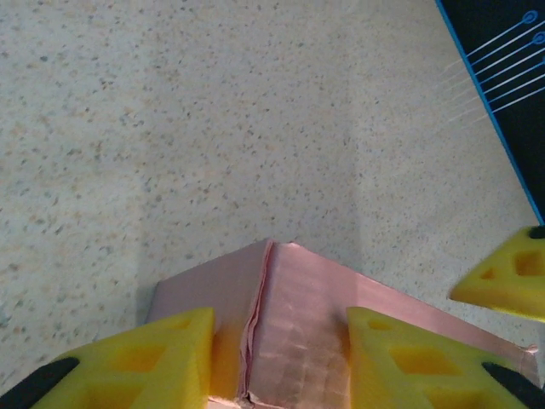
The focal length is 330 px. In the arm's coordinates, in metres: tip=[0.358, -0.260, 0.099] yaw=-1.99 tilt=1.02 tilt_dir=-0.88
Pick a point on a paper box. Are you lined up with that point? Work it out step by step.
Paper box: at (297, 315)
Where the gripper would land if lowered vertically: (276, 325)
Gap right in the picture ≈ -0.002 m
Gap up in the picture ≈ 0.002 m
Picture right, in the arm's axes = (cos(yaw), sin(yaw)) = (cos(-1.99), sin(-1.99)) = (-0.407, -0.913)
Picture up, in the arm's axes = (-sin(yaw), cos(yaw)) = (0.913, -0.407)
Move = gap right * picture right + gap up * picture up = -0.002 * (-0.407, -0.913) + 0.002 * (0.913, -0.407) = (0.003, 0.001) m
Goal = tip + move = (0.358, -0.260) + (0.003, 0.001) = (0.361, -0.259) m
Length of the move = sqrt(0.003^2 + 0.001^2) = 0.003 m
Lined up (within 0.02 m)? 0.003 < 0.02, so yes
